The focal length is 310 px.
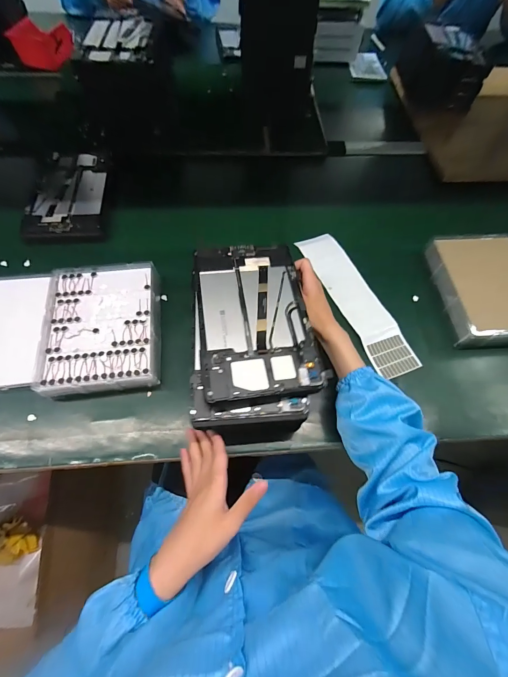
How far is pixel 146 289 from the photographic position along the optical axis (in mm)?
522

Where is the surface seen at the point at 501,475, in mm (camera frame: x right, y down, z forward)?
(688, 381, 867)

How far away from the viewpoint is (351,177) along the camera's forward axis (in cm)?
88.9

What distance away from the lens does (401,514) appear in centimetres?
32.8

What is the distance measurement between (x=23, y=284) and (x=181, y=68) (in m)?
0.733

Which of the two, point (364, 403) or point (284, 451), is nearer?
point (364, 403)

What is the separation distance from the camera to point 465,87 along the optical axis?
0.785 m

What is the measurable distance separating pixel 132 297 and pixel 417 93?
3.057 feet

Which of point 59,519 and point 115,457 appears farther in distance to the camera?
point 59,519

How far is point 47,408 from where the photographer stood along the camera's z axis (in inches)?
18.43

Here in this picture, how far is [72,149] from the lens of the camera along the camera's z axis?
794 millimetres

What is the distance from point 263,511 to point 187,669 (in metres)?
0.278

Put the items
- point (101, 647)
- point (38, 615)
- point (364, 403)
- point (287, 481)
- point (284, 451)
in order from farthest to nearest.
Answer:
1. point (38, 615)
2. point (287, 481)
3. point (284, 451)
4. point (364, 403)
5. point (101, 647)

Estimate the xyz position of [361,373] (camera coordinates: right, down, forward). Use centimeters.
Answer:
(15.0, 4.8, 43.2)

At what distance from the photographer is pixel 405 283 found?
584mm

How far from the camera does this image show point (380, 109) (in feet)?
3.322

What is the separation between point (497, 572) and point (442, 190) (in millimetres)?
785

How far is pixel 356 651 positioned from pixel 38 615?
0.776 meters

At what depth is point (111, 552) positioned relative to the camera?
853 millimetres

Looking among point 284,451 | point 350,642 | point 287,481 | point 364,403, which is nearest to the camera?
point 350,642

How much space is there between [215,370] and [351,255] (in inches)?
15.86

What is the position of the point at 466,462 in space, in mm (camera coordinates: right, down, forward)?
(654, 381, 959)

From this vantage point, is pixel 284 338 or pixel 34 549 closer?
pixel 284 338
